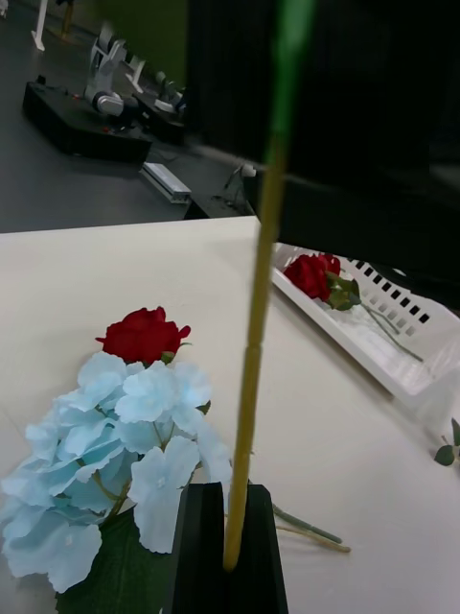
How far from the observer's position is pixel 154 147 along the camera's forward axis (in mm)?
3304

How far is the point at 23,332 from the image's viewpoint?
37.6 cm

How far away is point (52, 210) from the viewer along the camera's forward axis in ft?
6.300

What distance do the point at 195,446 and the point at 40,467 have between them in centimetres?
9.7

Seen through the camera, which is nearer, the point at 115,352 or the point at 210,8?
the point at 210,8

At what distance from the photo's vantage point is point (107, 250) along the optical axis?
1.791 feet

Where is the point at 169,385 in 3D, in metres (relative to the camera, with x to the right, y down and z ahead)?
(-0.041, 0.054, 0.262)

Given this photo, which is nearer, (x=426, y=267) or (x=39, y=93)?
(x=426, y=267)

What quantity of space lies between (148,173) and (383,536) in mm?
2732

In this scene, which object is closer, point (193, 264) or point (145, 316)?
point (145, 316)

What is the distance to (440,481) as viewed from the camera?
20.55 inches

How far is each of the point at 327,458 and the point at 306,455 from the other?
0.033 meters

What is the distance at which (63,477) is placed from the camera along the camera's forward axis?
0.764ft

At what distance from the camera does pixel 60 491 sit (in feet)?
0.737

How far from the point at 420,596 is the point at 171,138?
3793 millimetres

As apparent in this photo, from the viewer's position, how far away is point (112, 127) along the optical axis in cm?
263.6

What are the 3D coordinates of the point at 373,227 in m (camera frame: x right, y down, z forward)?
(0.037, -0.020, 0.095)
